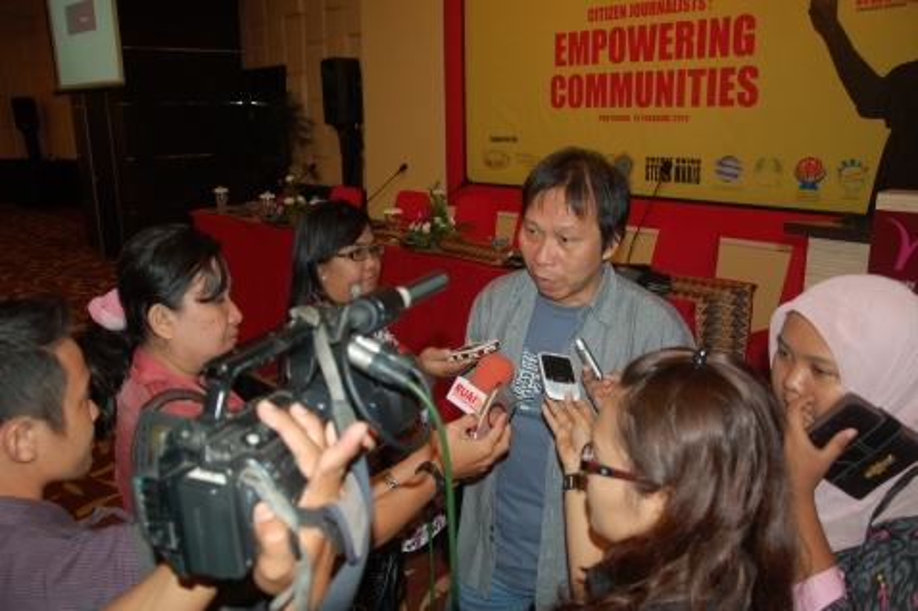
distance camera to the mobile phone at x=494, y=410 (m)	1.31
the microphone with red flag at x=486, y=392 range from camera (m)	1.33
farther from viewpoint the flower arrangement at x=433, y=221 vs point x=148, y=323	flower arrangement at x=433, y=221
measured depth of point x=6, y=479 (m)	1.05
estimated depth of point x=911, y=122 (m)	2.98
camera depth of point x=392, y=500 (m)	1.29
